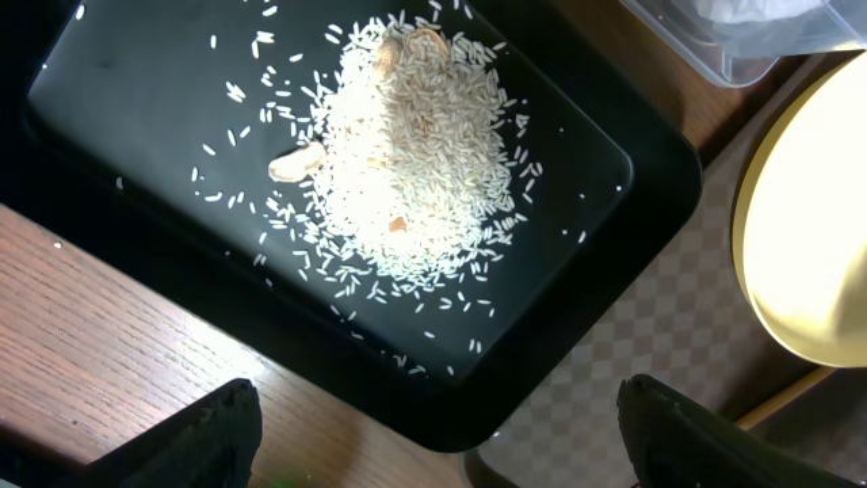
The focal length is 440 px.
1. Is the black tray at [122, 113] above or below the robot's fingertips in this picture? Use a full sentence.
The black tray at [122, 113] appears above the robot's fingertips in the picture.
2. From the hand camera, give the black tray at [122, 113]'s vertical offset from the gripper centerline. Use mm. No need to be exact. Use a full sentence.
In the tool frame, the up-or-down offset from the tool line to the black tray is 40 millimetres up.
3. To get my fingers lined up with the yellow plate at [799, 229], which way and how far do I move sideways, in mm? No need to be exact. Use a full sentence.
The side-to-side move that centers the gripper on the yellow plate is 206 millimetres right.
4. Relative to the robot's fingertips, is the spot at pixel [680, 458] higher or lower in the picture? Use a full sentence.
In the picture, the spot at pixel [680, 458] appears lower than the robot's fingertips.
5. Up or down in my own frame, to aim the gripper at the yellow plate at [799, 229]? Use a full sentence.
In gripper coordinates, pointing straight at the yellow plate at [799, 229] requires the gripper to move down.
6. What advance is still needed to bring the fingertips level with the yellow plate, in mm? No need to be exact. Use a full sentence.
Ignoring sideways offset, the yellow plate is ahead of the fingertips along the approach axis by 155 millimetres.
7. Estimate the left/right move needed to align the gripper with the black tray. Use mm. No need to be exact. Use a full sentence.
To be in line with the black tray, the fingertips should slide 139 millimetres left.
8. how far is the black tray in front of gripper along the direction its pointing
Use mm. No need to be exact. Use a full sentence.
Along the gripper's pointing direction, the black tray lies ahead of the fingertips by 128 millimetres.
